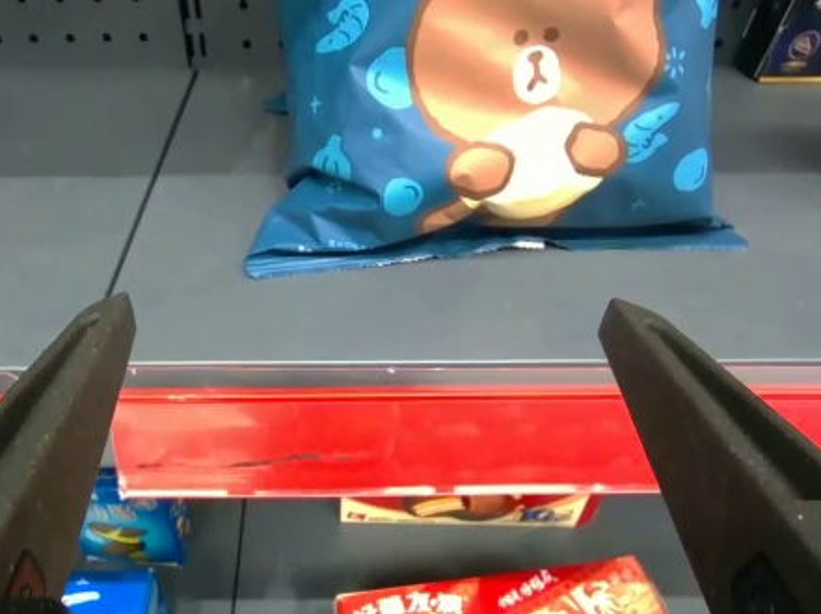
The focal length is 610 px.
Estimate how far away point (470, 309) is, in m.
0.23
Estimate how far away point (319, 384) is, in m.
0.21
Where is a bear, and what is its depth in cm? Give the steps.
Location: (537, 71)
Edge pixels: (423, 116), (628, 116)
Size in pixels = 628 - 423 = 205 px
Actual size ~ 7.4 cm
Depth = focal length * actual size / size in pixels = 610 * 7.4 / 205 = 22.0 cm
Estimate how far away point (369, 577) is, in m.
0.57
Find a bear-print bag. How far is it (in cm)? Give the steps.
Location: (499, 118)
Edge pixels: (294, 137), (708, 111)
Size in pixels = sqrt((708 - 294)**2 + (137 - 111)**2) = 415 px
Actual size ~ 15.6 cm
Depth = focal length * actual size / size in pixels = 610 * 15.6 / 415 = 22.9 cm
